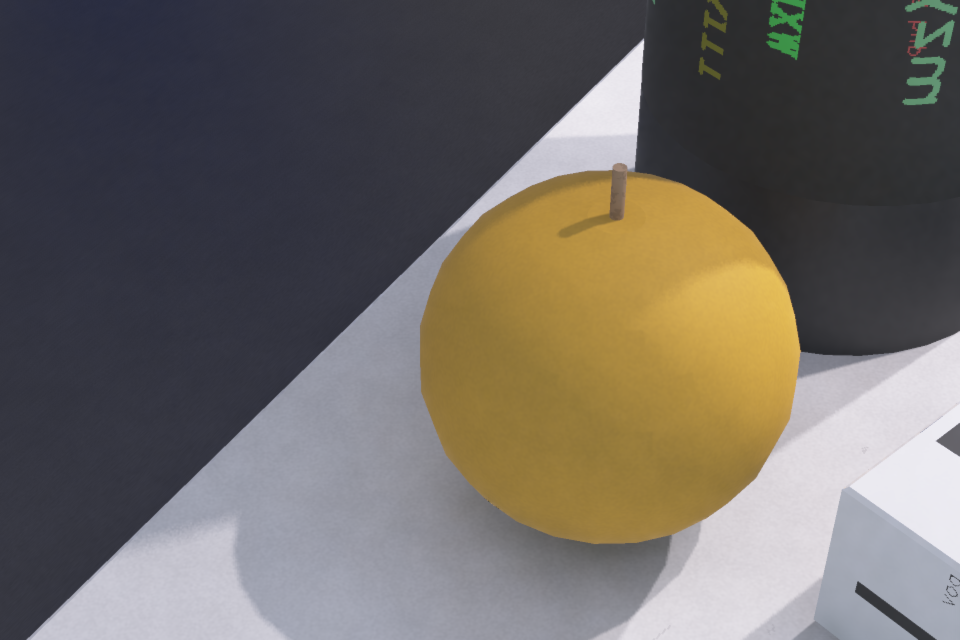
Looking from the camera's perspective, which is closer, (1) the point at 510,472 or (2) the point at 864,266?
(1) the point at 510,472

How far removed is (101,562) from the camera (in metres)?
1.11

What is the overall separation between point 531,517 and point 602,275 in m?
0.05

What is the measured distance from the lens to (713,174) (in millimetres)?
319

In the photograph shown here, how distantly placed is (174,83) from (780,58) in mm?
1362

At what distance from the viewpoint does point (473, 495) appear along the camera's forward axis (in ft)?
0.99

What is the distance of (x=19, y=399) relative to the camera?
1234 mm

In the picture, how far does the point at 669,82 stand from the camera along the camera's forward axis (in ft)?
1.05

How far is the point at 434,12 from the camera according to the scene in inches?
66.85

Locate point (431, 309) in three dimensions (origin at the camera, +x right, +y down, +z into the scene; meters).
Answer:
(-0.009, -0.002, 0.276)

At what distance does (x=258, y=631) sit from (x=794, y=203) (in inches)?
5.27

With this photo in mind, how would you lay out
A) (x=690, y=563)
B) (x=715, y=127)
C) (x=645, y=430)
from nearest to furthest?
1. (x=645, y=430)
2. (x=690, y=563)
3. (x=715, y=127)

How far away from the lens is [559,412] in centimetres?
25.4

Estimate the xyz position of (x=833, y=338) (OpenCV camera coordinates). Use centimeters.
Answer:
(7.5, 0.4, 33.1)

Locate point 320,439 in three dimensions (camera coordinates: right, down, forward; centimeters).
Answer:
(-3.2, 2.4, 31.5)

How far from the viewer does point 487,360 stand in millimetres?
260

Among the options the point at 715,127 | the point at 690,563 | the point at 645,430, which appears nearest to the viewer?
the point at 645,430

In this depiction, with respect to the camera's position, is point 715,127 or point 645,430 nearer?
point 645,430

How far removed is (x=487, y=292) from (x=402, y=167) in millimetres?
1223

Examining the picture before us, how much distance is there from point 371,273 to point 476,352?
1.10 m

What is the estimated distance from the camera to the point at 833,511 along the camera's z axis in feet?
0.98

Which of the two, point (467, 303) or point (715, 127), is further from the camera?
point (715, 127)

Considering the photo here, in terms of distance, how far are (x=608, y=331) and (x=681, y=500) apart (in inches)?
1.33
